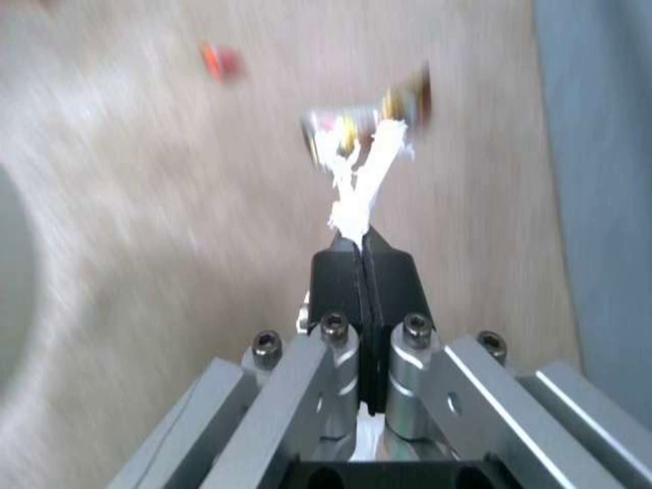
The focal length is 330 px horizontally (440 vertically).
1. what is distance of pixel (411, 168) to the camera
I need it in cm. Tell me briefly.
Roughly 54.4 centimeters.
2. Check: pixel (612, 28) nearer than 18 centimeters to camera? Return a boolean.
False
3. How far back from the lens is pixel (466, 189)? I need it in cm. Answer in a sentence.
Its depth is about 52.5 centimeters.
4. Does pixel (439, 177) lie beyond 100 centimeters of the camera? Return a boolean.
False
5. Work out how far pixel (128, 407) is from the camera's viewpoint. I need it in cm. Tell me briefly.
Estimated at 41.4 centimeters.
6. How much distance lies between pixel (197, 319) and pixel (439, 177), point to point? I need it in cm. Answer in a sentence.
That's roughly 40.3 centimeters.
7. Tell me the distance from the viewpoint to pixel (243, 229). I need it in cm. Tell me briefly.
Roughly 51.5 centimeters.
8. Measure how far pixel (612, 28) and pixel (128, 407) are from each other. I need it in cm. Answer in a sentence.
It comes to 65.3 centimeters.
